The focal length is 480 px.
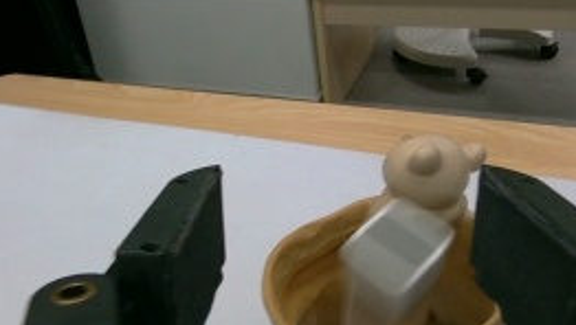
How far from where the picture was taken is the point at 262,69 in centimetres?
152.0

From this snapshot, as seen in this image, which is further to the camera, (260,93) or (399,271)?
(260,93)

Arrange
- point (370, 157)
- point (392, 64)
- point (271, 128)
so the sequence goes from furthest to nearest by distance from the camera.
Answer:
point (392, 64), point (271, 128), point (370, 157)

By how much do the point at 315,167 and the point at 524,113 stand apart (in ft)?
4.326

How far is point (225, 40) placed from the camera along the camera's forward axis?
151.1 cm

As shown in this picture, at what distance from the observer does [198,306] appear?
8.3 centimetres

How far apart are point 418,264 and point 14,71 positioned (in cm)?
144.3

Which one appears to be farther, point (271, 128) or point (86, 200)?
point (271, 128)

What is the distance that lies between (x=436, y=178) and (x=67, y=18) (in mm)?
1499

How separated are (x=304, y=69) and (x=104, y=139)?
1125 mm

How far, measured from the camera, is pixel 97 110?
1.578 ft

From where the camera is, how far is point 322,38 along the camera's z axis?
1408mm

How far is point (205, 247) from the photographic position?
0.285 ft

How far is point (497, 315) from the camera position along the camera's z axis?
0.390 feet

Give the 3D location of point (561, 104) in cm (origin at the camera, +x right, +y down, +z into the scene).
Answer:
(84.4, -18.0, 143.5)

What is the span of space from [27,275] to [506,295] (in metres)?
0.267

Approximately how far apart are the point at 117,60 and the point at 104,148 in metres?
1.461

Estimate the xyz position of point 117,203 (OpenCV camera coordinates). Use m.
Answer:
(-0.112, 0.027, 0.319)

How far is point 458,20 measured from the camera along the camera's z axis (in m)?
1.238

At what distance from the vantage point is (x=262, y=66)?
151.6 centimetres

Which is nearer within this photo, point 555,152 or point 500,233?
point 500,233

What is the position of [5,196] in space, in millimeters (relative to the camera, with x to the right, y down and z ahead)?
(-200, 24, 345)

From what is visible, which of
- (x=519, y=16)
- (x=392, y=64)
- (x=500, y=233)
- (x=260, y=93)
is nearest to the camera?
(x=500, y=233)
